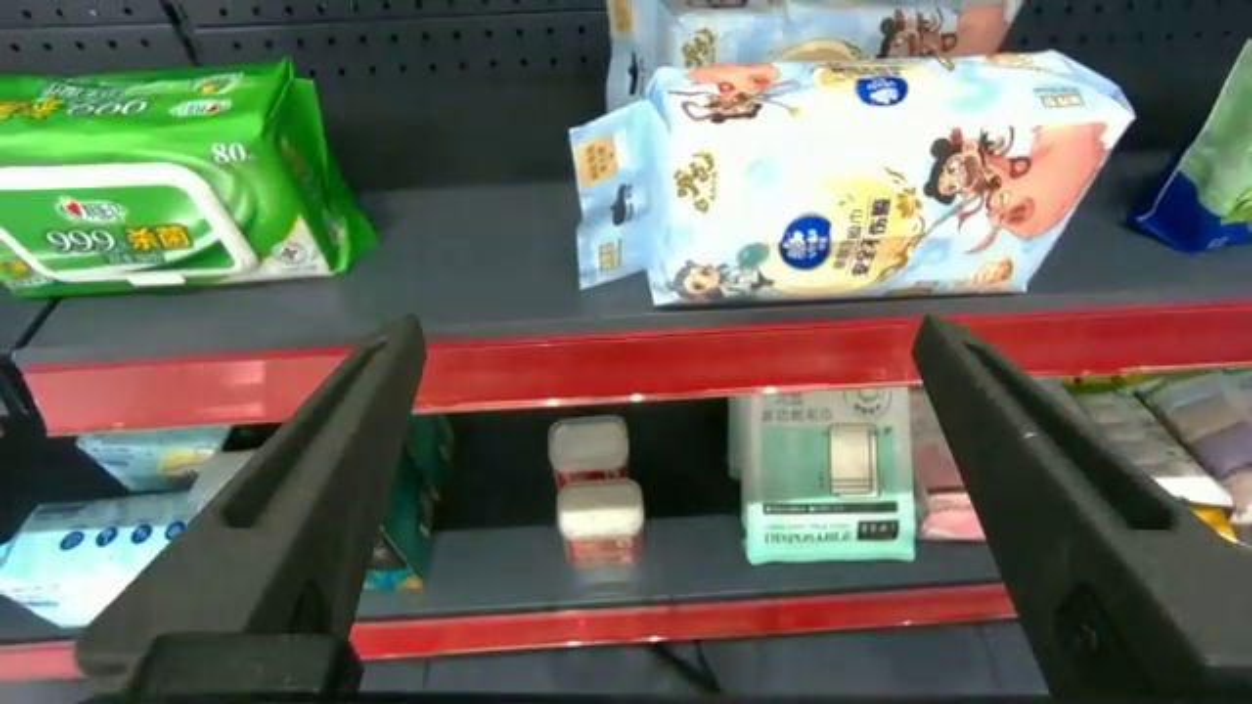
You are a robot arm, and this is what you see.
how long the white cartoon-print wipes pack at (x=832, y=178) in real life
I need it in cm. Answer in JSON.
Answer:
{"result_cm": 23.6}
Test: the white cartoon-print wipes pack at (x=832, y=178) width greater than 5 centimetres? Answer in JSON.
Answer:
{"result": true}
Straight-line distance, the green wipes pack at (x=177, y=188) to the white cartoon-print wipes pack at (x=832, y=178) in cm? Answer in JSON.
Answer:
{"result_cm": 30.3}
